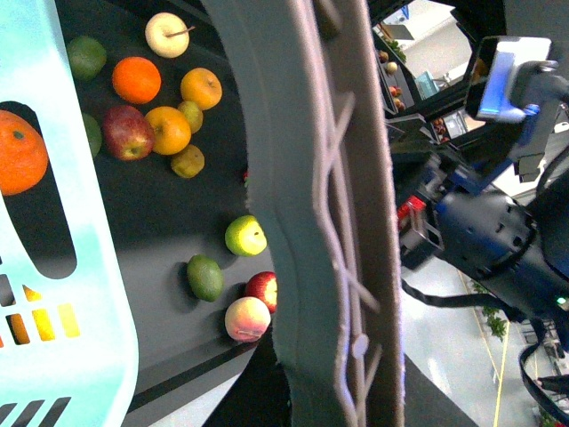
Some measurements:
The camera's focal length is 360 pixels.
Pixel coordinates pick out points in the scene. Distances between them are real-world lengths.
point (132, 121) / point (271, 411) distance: 0.550 m
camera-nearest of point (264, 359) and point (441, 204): point (264, 359)
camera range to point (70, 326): 0.217 m
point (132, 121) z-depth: 0.529 m
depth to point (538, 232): 0.206 m
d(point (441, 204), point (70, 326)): 0.235 m
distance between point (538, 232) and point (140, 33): 0.745 m
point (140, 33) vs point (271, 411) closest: point (271, 411)
